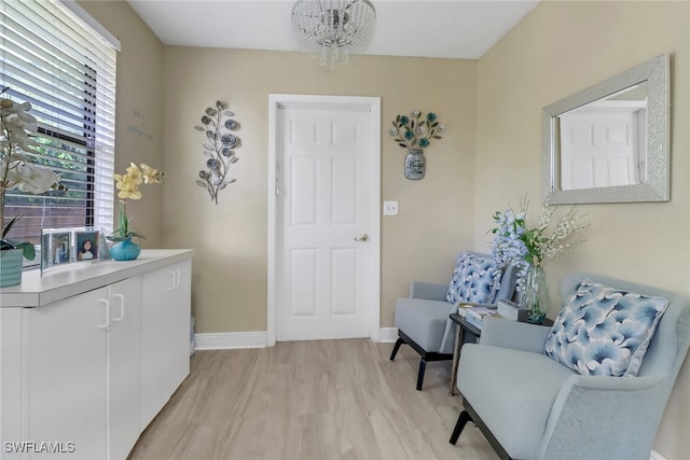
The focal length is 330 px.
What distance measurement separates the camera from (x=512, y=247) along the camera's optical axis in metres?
1.75

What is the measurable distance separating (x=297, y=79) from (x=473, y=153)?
168 cm

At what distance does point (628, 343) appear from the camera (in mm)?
1206

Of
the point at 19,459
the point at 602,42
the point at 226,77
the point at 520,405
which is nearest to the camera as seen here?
the point at 19,459

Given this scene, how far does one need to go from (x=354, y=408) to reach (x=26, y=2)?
2473 millimetres

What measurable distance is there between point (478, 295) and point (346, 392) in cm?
107

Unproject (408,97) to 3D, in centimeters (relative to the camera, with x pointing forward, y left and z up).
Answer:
(285, -55, 116)

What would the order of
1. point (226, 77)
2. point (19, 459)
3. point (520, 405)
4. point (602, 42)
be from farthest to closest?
1. point (226, 77)
2. point (602, 42)
3. point (520, 405)
4. point (19, 459)

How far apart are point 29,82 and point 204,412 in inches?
70.3

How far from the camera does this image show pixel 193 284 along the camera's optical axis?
8.87 feet

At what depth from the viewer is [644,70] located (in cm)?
141

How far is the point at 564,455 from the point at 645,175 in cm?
119

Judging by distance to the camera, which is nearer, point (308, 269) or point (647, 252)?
point (647, 252)

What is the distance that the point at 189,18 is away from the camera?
2309 millimetres

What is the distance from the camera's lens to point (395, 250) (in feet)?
9.42

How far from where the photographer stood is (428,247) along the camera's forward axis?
2.91m

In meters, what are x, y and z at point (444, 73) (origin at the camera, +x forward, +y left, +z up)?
(2.88, -0.88, 1.38)

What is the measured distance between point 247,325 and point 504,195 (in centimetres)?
233

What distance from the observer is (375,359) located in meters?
2.53

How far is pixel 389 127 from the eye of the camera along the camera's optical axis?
283cm

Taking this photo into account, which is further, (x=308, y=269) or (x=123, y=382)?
(x=308, y=269)

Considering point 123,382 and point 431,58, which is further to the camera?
point 431,58

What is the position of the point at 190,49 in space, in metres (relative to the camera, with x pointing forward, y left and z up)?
(2.67, 1.26, 1.48)
